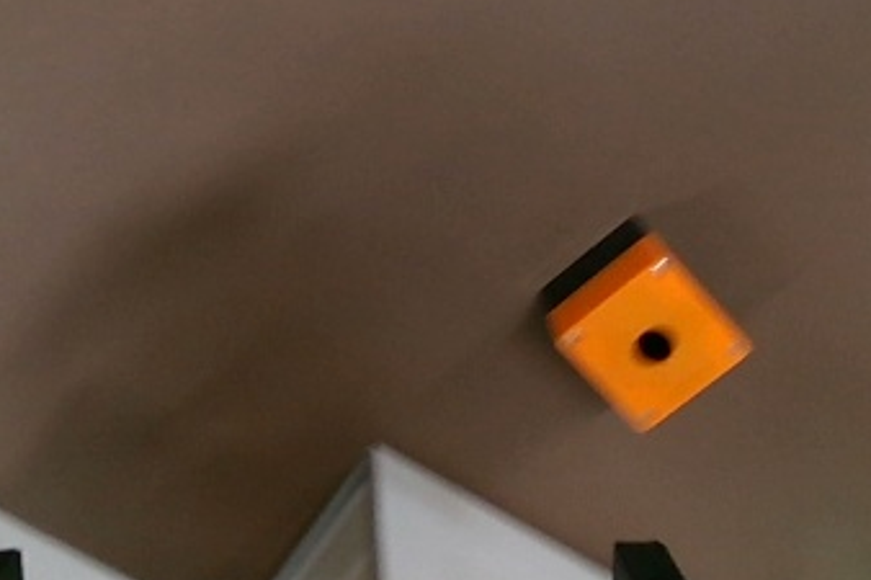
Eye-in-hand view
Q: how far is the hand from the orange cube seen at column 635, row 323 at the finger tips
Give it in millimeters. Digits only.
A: 390
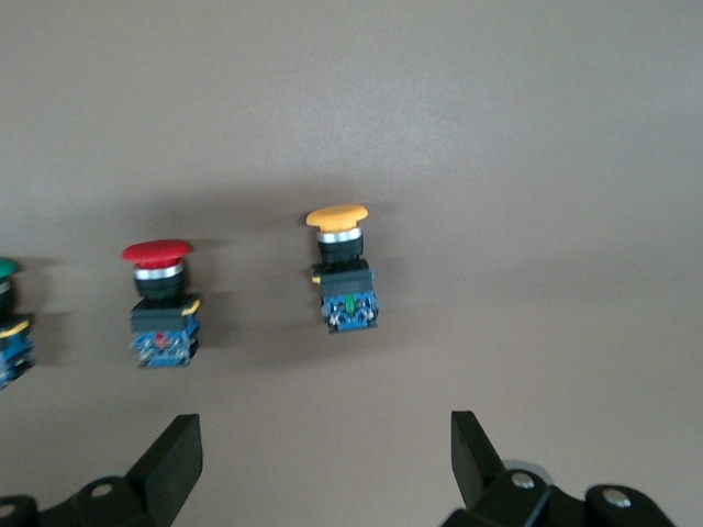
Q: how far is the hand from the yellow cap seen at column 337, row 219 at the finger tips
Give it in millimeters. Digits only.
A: 133
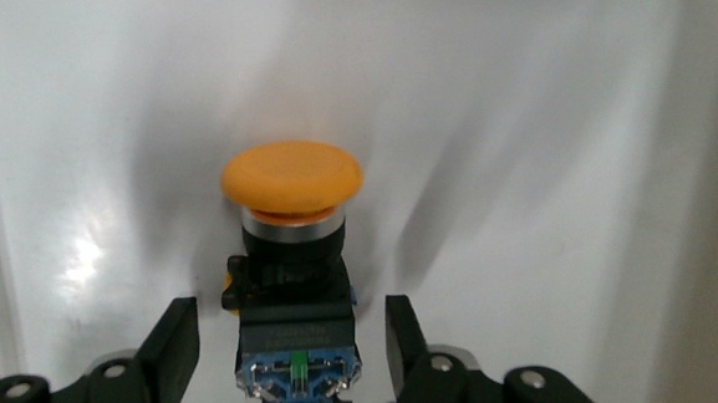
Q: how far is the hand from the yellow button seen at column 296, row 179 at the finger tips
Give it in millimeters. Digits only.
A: 58
